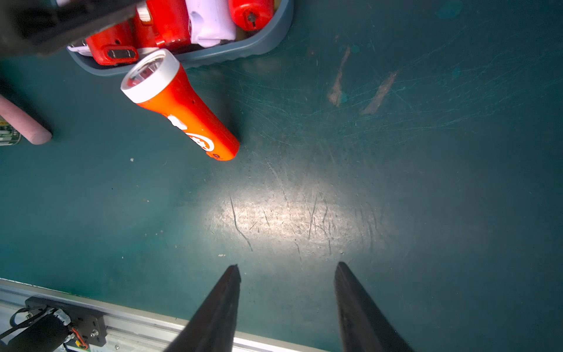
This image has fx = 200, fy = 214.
The spot at pixel (478, 76) appears at a camera distance of 192mm.
Measured point to point, the spot at pixel (337, 108) and the spot at pixel (429, 52) are 98mm apart.
In the real scene, the spot at pixel (486, 173) and the spot at pixel (443, 125) are separated by 64mm, point to point.
